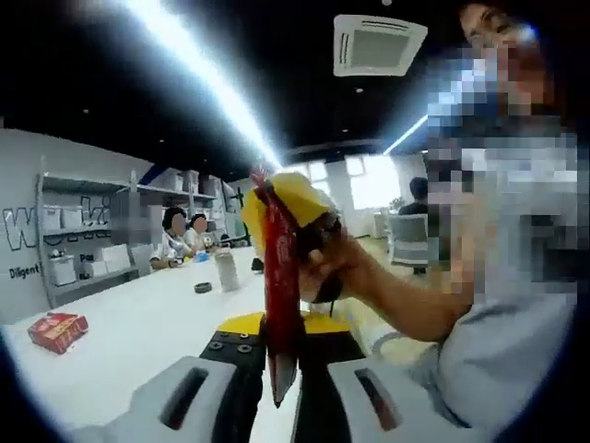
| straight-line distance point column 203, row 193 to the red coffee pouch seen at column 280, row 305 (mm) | 5043 |
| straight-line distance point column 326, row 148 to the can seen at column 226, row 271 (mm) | 4377 |
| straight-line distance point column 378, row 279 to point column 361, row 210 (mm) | 5192 |
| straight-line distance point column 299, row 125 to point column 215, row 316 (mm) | 3464 |
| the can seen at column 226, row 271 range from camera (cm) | 71.4 |
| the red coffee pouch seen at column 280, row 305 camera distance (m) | 0.082 |
